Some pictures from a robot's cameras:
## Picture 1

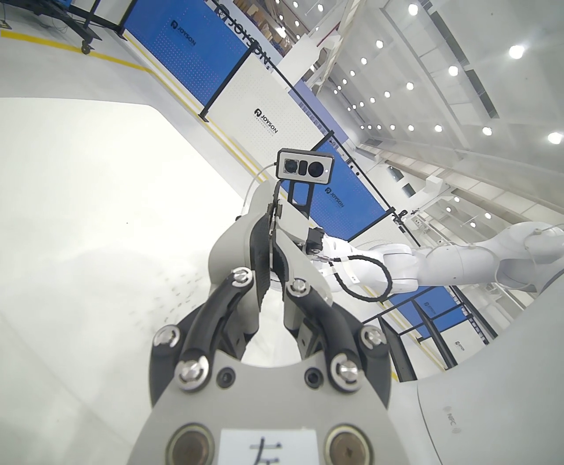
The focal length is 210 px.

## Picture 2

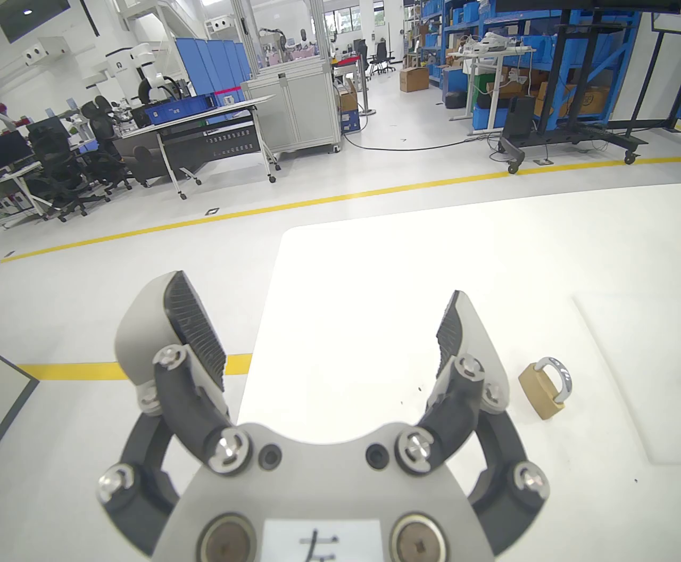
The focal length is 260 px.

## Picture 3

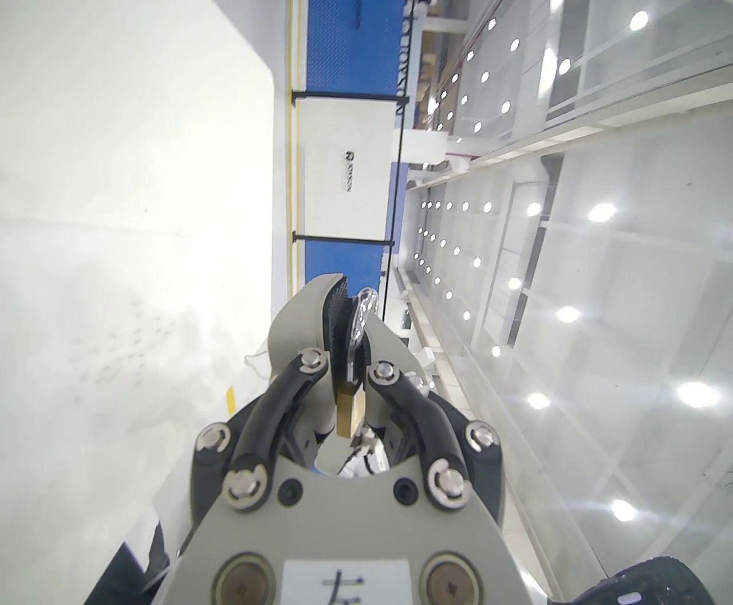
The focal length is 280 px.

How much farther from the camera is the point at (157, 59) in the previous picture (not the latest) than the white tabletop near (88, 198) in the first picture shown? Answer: 2.09 m
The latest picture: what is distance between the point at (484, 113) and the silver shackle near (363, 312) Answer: 7.16 m
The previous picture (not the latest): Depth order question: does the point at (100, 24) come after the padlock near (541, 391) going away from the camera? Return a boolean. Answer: True
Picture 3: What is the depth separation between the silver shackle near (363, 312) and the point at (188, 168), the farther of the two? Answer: 0.20 m
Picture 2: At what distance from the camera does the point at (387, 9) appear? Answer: 5.09 m
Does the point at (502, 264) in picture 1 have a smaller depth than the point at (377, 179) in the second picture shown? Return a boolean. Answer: True
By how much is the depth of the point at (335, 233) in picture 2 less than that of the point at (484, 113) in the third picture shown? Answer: 4.99 m
